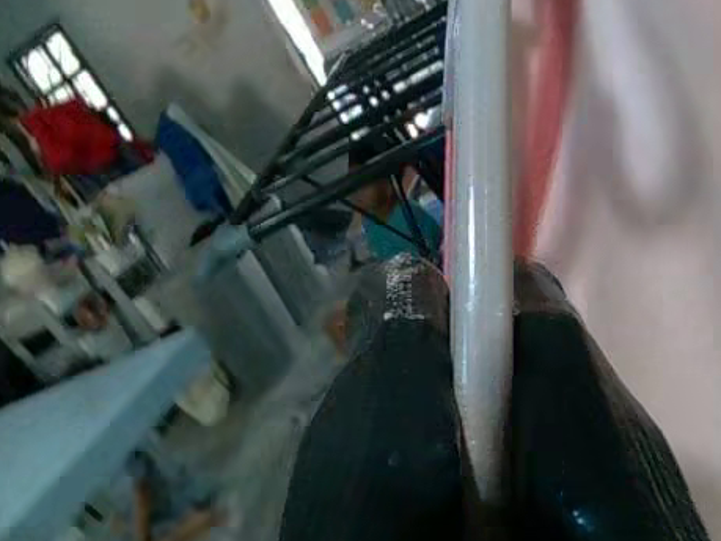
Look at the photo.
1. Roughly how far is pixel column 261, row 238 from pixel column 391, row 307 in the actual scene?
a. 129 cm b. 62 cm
b
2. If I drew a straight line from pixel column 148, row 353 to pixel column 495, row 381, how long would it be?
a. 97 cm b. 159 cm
a
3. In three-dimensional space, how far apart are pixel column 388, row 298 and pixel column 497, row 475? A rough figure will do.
2 cm
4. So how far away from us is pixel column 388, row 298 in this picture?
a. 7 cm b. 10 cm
a
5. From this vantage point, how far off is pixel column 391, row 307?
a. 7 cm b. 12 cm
a
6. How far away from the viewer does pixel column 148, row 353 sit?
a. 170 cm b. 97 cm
b
